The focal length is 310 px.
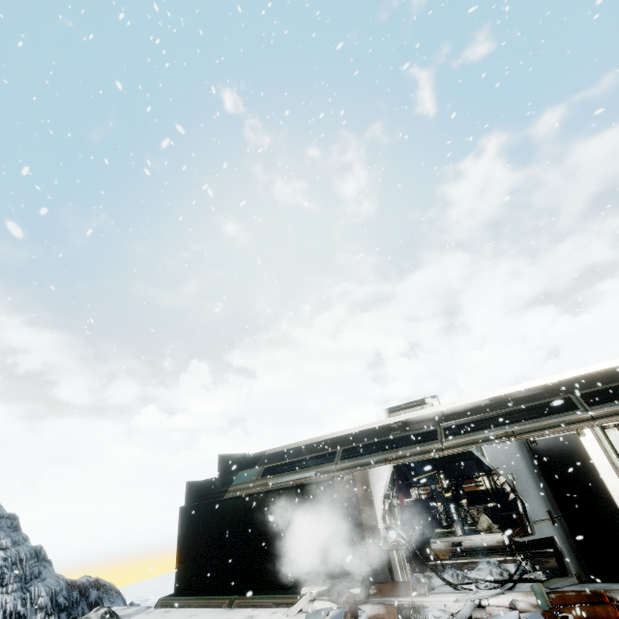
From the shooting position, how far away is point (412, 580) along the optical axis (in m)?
7.98

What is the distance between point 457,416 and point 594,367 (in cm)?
442

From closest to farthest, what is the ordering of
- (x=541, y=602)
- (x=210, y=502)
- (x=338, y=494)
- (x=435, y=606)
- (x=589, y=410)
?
(x=541, y=602)
(x=435, y=606)
(x=589, y=410)
(x=338, y=494)
(x=210, y=502)

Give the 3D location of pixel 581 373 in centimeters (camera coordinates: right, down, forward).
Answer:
(873, 206, 992)

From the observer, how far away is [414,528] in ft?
52.2

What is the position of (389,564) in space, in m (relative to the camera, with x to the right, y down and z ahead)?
(2.14, 6.84, 8.30)

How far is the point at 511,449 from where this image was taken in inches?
295

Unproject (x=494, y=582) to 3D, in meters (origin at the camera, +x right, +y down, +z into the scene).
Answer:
(4.23, 6.24, 7.07)

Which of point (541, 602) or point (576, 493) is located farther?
point (576, 493)

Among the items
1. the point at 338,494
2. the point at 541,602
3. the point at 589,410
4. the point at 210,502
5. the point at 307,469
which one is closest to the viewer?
the point at 541,602

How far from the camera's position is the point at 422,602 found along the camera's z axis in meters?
7.00

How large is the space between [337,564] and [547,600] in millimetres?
5116

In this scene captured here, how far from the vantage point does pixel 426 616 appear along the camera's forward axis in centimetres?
636

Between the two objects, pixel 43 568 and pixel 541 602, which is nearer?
pixel 541 602

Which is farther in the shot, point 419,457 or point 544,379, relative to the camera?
point 544,379

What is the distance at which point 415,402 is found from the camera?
1484cm

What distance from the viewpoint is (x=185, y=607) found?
10.1 m

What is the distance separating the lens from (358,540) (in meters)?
8.98

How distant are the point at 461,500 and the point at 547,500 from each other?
24.5 ft

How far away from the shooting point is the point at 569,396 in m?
8.35

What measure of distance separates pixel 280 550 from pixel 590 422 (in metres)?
9.48

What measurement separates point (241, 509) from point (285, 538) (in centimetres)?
212

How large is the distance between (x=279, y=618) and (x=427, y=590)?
385 cm
